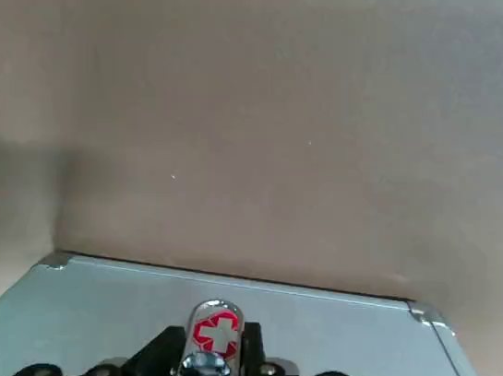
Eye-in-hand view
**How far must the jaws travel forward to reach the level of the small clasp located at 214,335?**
Estimated 0.009m.

